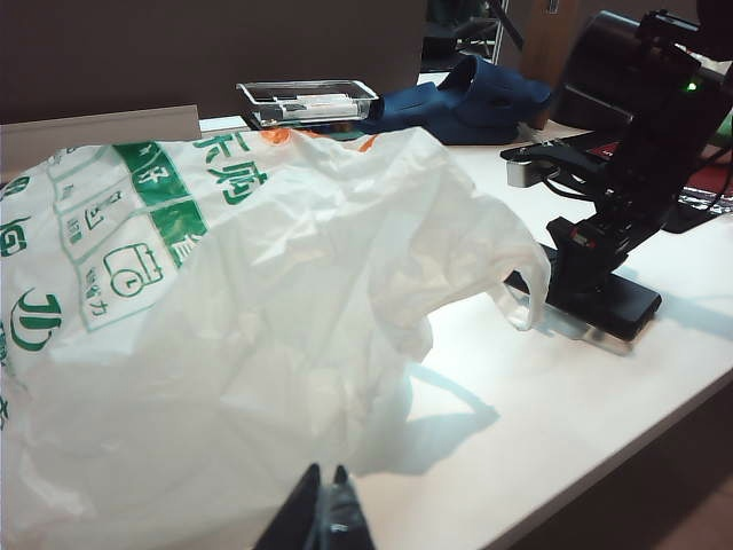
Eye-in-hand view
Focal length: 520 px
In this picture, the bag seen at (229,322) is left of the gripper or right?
Left.
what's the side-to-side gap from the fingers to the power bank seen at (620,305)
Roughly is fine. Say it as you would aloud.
Right: twenty-one centimetres.
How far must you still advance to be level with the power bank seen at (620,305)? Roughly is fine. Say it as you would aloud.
Thirty-one centimetres.
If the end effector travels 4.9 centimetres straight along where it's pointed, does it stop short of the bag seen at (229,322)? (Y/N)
Y.
